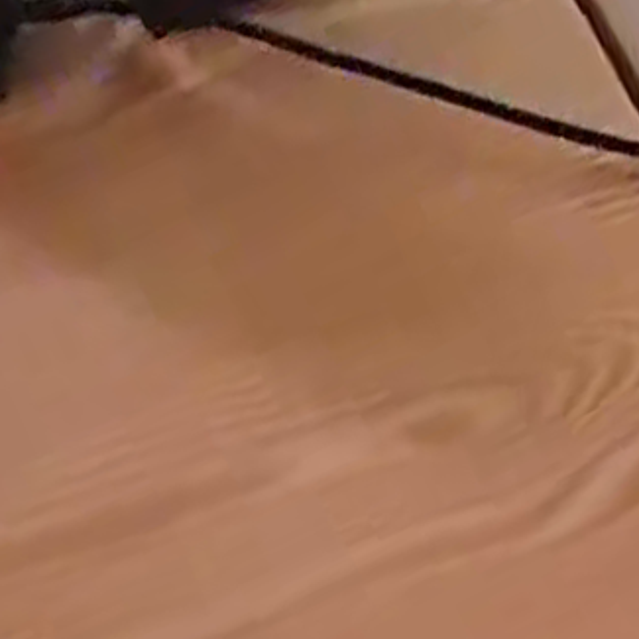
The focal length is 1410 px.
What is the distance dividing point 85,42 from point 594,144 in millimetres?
193

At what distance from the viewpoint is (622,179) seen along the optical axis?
1.536 feet

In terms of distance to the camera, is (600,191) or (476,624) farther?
(600,191)

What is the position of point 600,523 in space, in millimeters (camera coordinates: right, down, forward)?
(82, 59, 404)

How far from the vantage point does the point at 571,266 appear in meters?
0.452

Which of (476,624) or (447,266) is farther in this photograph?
(447,266)

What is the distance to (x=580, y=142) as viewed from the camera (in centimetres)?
47.5

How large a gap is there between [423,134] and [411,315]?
0.070m

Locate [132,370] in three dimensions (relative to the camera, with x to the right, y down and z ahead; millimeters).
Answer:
(-59, 16, 449)

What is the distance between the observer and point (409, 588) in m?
0.400

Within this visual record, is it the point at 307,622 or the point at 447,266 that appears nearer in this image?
the point at 307,622

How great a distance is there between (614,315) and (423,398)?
2.63 inches

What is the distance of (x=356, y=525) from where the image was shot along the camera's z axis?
16.23 inches

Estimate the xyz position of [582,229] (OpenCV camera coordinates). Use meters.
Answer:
(0.086, -0.029, 0.459)

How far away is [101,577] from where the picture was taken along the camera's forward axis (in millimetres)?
412

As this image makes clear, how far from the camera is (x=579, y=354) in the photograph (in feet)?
1.430

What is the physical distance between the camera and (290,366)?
17.40 inches

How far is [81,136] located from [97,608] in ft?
0.601

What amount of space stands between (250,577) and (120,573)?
3.8cm

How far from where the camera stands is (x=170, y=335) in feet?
1.493

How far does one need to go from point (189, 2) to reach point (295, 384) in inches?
6.53
